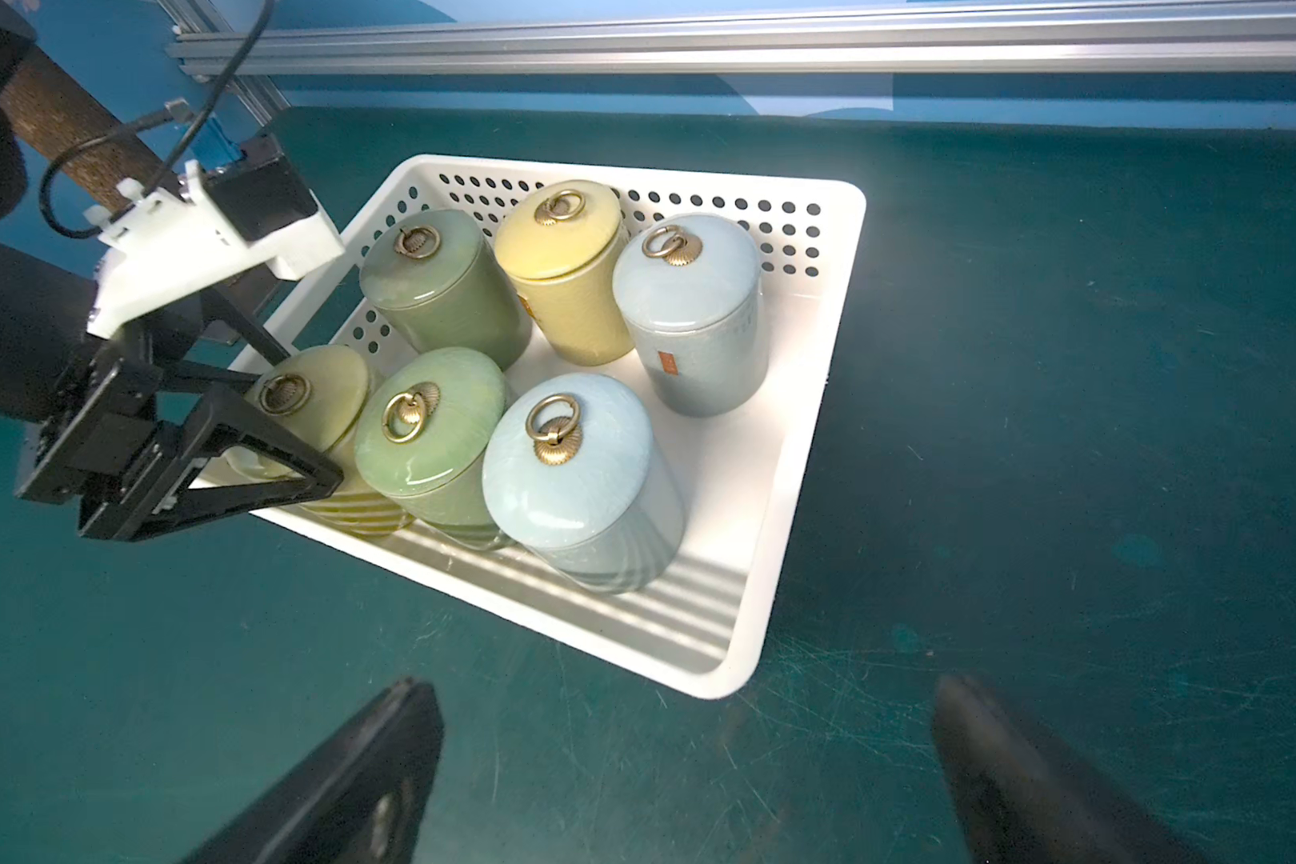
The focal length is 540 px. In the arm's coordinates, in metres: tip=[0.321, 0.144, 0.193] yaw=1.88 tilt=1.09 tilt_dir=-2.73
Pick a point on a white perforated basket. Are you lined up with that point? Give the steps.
White perforated basket: pixel (684, 631)
Where the gripper would land if lowered straight down: (750, 788)
Gap right in the picture ≈ -0.030 m
Gap up in the picture ≈ 0.064 m
Picture right, in the arm's axes = (cos(yaw), sin(yaw)) = (cos(1.88), sin(1.88)) = (-0.304, 0.953)
Picture up, in the arm's axes = (-sin(yaw), cos(yaw)) = (-0.953, -0.304)
Move = gap right * picture right + gap up * picture up = -0.030 * (-0.304, 0.953) + 0.064 * (-0.953, -0.304) = (-0.052, -0.048) m
Goal = tip + move = (0.321, 0.144) + (-0.052, -0.048) = (0.269, 0.096) m
Distance to move = sqrt((-0.052)^2 + (-0.048)^2) = 0.071 m
Lined up (within 0.02 m)? 0.071 >= 0.02, so no
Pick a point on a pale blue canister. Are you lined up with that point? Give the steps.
Pale blue canister: pixel (582, 494)
Where the gripper would land if lowered straight down: (750, 788)
Gap right in the picture ≈ -0.057 m
Gap up in the picture ≈ 0.093 m
Picture right, in the arm's axes = (cos(yaw), sin(yaw)) = (cos(1.88), sin(1.88)) = (-0.304, 0.953)
Picture up, in the arm's axes = (-sin(yaw), cos(yaw)) = (-0.953, -0.304)
Move = gap right * picture right + gap up * picture up = -0.057 * (-0.304, 0.953) + 0.093 * (-0.953, -0.304) = (-0.071, -0.083) m
Goal = tip + move = (0.321, 0.144) + (-0.071, -0.083) = (0.250, 0.061) m
Distance to move = sqrt((-0.071)^2 + (-0.083)^2) = 0.109 m
Lined up (within 0.02 m)? 0.109 >= 0.02, so no
